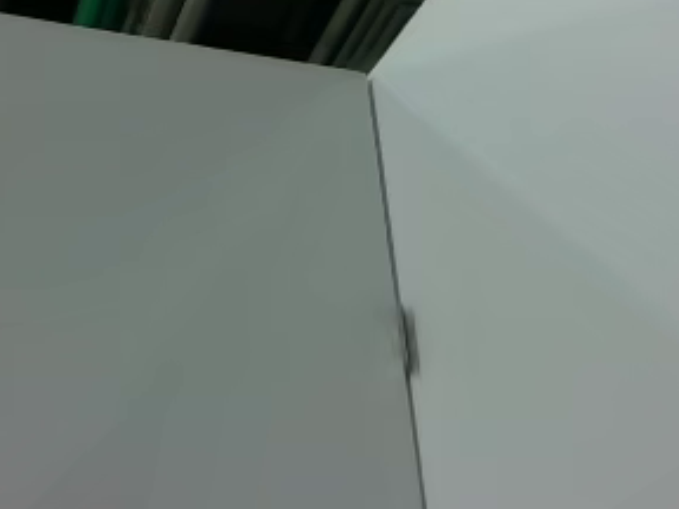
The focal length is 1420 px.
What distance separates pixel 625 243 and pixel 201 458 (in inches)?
10.93

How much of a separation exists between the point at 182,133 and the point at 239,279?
0.11 meters

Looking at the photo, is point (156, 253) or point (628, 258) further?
point (156, 253)

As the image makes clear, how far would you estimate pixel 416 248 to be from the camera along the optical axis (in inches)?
35.79

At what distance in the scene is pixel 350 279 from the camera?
0.92 metres

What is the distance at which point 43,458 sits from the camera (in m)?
0.77

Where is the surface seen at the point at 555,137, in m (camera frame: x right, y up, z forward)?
(0.113, 0.062, 0.755)

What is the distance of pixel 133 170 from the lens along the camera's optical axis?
2.908ft

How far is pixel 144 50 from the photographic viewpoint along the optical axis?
0.94 meters

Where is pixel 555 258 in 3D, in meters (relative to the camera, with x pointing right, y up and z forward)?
(0.111, -0.002, 0.742)

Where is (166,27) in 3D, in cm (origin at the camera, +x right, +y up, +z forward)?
(-25.9, 34.0, 211.9)

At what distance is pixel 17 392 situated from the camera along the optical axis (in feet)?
2.56

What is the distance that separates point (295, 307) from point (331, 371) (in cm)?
4.6

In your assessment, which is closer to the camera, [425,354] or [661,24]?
[661,24]

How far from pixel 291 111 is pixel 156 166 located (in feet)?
0.38

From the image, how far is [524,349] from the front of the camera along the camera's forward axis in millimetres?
762

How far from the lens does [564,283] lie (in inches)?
28.70

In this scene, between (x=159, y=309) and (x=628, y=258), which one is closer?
(x=628, y=258)

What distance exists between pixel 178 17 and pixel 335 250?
1256mm

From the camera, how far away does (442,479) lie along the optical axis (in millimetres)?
838

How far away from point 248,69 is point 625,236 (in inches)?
14.41
